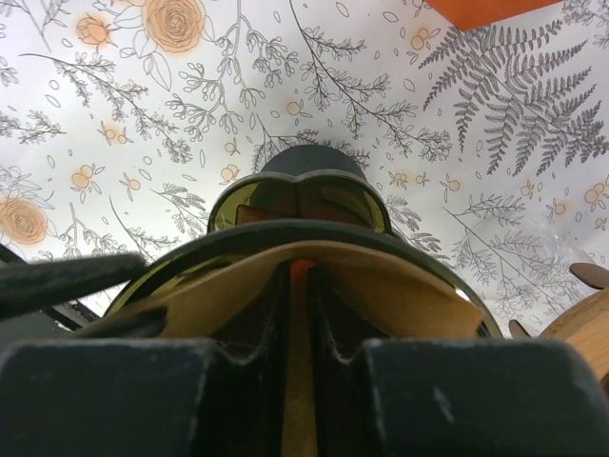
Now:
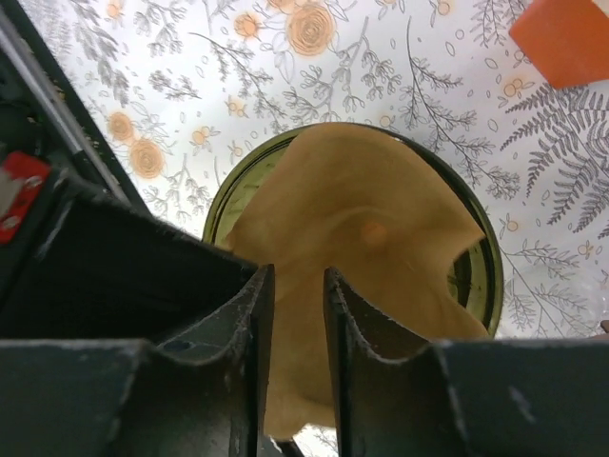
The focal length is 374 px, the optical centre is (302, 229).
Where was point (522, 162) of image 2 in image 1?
[448, 117]
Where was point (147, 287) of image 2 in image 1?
moved
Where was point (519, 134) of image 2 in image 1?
[438, 88]
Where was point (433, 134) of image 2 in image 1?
[349, 110]
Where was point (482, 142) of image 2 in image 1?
[403, 106]
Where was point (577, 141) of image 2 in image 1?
[496, 82]
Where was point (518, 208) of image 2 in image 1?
[455, 165]
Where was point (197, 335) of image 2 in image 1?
on the gripper
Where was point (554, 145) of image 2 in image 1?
[475, 91]
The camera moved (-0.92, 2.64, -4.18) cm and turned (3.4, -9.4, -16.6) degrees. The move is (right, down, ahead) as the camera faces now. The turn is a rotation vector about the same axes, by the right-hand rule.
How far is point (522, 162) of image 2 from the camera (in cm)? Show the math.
In image 1: (448, 117)
Lens distortion: small
With the camera's turn undone = (448, 117) rotated by (-3.4, 9.4, 16.6) degrees = (547, 190)
Parallax in y = 190 - 162 = 28 px
Pixels from centre = 190 - 229 = -39 px
Depth = (focal length · move down - pixels from centre · move ahead) / parallax = (374 · 2.64 - (-39) · (-4.18)) / 28 = (987.36 - 163.02) / 28 = 824.34 / 28 = 29.4 cm
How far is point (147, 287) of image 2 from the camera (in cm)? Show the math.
In image 1: it moved, so can't triangulate
Depth ≈ 11.6 cm
